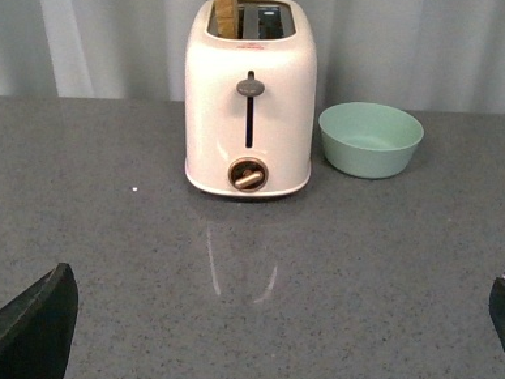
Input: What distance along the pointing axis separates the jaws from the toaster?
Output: 35.5cm.
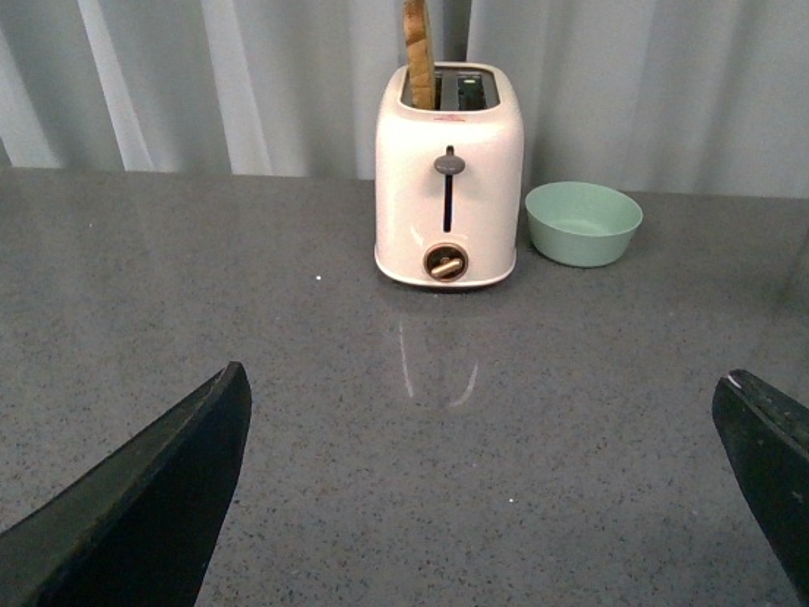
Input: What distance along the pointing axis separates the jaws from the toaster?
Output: 35.5cm.
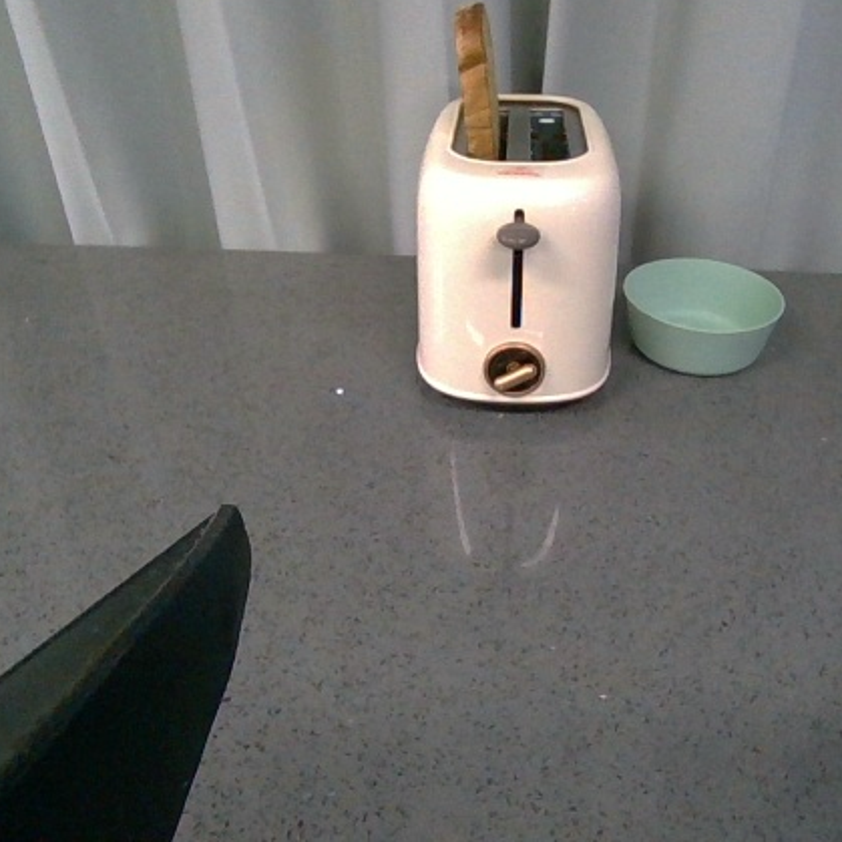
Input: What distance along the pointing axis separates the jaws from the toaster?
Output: 35.4cm.
